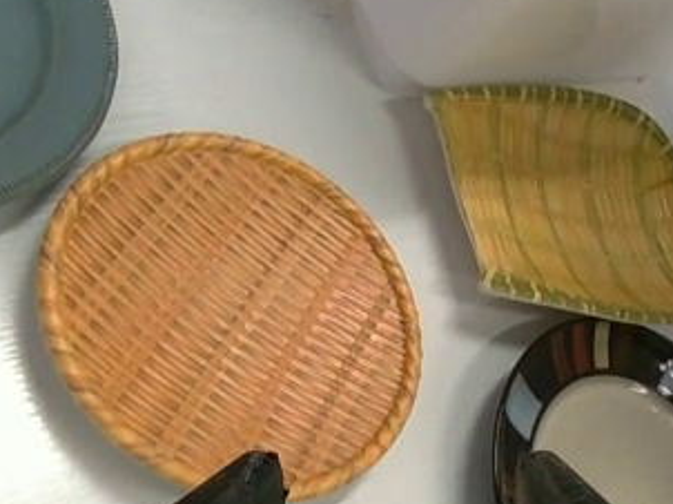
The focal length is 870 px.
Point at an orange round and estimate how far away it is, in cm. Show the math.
Location: (228, 311)
Endpoints: (37, 288), (419, 338)
Span in the image = sqrt((419 - 37)**2 + (338 - 288)**2) = 385 px
Actual span ~ 17.5 cm
Distance = focal length * actual span / span in the image = 870 * 17.5 / 385 = 39.5 cm
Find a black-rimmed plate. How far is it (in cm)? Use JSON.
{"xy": [647, 460], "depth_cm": 50.6}
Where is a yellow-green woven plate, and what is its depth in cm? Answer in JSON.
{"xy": [576, 197], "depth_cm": 56.8}
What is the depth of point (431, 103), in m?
0.494
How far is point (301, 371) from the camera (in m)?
0.398
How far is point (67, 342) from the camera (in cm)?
33.2
